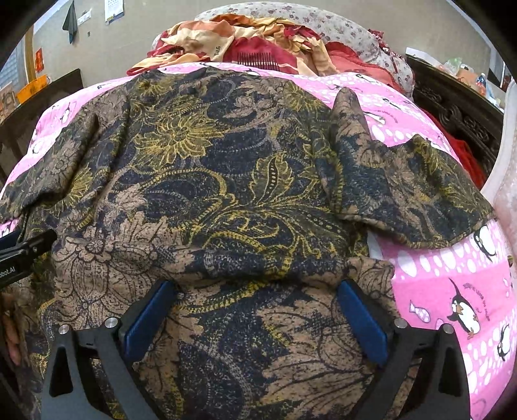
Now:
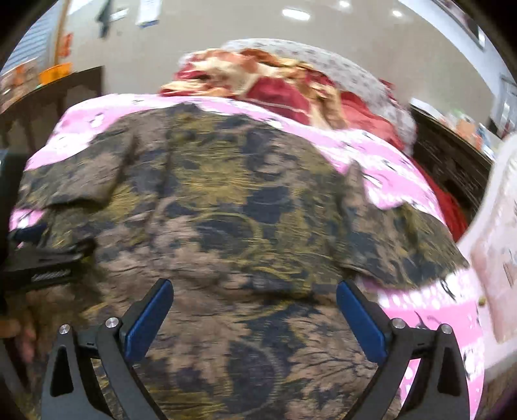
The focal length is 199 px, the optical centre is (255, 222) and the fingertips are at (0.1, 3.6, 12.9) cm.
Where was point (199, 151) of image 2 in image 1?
[157, 112]
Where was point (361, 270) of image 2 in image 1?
[372, 223]
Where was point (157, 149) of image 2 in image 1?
[116, 123]
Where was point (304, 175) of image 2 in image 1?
[283, 112]
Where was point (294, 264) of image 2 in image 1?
[273, 223]
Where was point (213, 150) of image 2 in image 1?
[172, 107]
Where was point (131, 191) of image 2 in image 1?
[88, 171]
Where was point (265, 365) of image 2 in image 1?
[227, 380]
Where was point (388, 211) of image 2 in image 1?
[398, 148]
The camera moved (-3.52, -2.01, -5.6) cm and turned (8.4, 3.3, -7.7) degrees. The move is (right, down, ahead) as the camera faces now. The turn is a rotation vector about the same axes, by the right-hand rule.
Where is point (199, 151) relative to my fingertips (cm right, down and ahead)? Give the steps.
Same point in image 1: (157, 112)
Lens distortion: too large to triangulate
Estimated depth ≈ 26.7 cm
Right of the camera ≈ -8.0 cm
Down from the camera ≈ -10.2 cm
Offset = (right, down, depth) − fingertips = (-8.0, -10.2, 26.7) − (0.1, 3.6, 12.9) = (-8.1, -13.8, 13.8) cm
Would closing now pinch that exact spot? no
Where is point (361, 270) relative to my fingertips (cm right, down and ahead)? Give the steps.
Same point in image 1: (372, 223)
Lens distortion: too large to triangulate
Estimated depth ≈ 16.3 cm
Right of the camera ≈ 9.9 cm
Down from the camera ≈ 4.5 cm
Offset = (right, down, depth) − fingertips = (9.9, 4.5, 16.3) − (0.1, 3.6, 12.9) = (9.8, 0.9, 3.4) cm
Would closing now pinch that exact spot? no
